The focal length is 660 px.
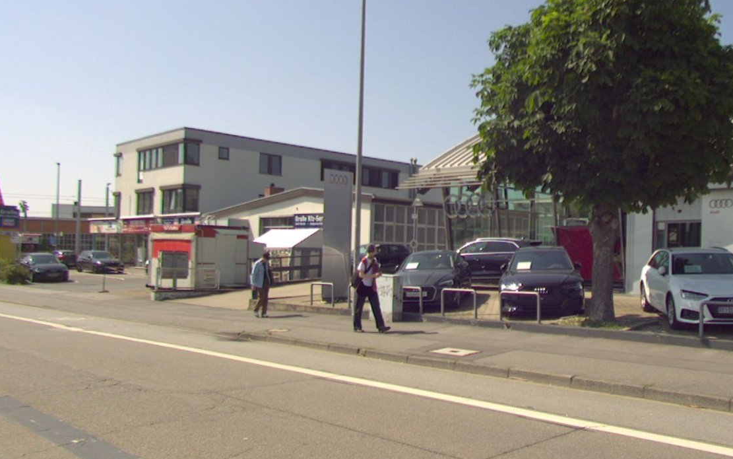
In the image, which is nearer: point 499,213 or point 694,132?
point 694,132

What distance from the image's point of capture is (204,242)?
2769 centimetres

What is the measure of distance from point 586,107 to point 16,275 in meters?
33.9

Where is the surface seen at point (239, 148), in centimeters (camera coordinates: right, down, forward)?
(-1025, -641, 5575)

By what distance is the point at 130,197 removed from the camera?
60267 millimetres

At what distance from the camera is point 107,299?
26098 millimetres

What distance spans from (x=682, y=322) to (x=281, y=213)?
32770 mm

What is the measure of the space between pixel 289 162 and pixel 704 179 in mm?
49585

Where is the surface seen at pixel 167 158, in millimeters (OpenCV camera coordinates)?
(-15717, -5498, 54974)

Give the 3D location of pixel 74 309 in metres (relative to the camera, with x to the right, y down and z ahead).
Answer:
(-9.31, 2.52, 22.36)

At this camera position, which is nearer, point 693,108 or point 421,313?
point 693,108

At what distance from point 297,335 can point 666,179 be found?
7.64 meters

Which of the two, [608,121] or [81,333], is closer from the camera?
[608,121]

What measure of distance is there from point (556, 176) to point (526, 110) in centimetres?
140

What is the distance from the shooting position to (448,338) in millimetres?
11969

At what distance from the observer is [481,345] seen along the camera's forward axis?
11.0 m

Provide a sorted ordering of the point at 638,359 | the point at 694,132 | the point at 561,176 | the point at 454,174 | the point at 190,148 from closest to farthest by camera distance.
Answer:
the point at 638,359 < the point at 694,132 < the point at 561,176 < the point at 454,174 < the point at 190,148

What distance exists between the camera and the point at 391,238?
120 feet

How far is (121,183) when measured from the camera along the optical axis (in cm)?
6201

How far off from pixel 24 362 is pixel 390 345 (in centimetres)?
547

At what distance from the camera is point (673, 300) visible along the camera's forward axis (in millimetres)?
11496

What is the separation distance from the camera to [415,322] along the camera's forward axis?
574 inches

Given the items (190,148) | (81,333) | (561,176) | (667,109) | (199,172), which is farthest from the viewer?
(190,148)
